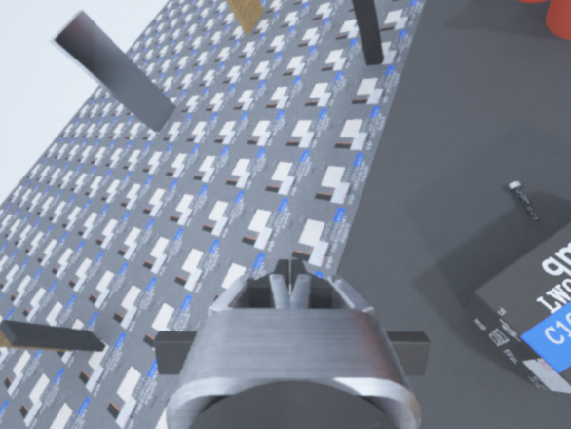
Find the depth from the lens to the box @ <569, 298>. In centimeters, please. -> The depth is 11.7 centimeters.
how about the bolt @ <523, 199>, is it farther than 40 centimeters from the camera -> no
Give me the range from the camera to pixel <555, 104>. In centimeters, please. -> 20.6 centimeters.
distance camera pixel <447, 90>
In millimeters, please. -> 253 millimeters or so.
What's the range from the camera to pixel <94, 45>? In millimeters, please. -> I'd say 1807 millimeters.
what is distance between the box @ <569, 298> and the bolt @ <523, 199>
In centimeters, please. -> Around 8.9 centimeters.
